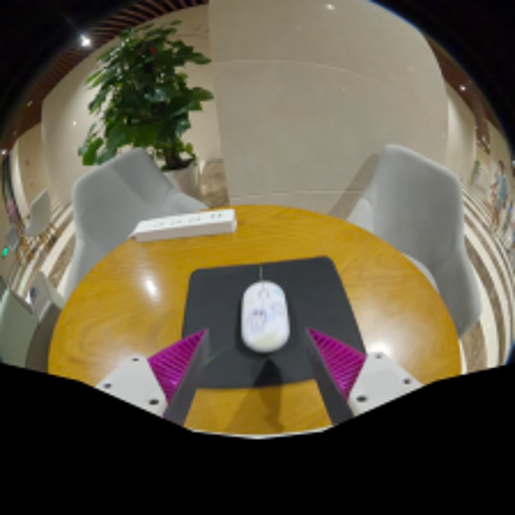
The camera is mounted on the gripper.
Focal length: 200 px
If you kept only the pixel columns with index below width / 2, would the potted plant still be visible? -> Yes.
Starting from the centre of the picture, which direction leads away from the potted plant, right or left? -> Right.
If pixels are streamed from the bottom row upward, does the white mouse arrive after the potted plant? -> No.
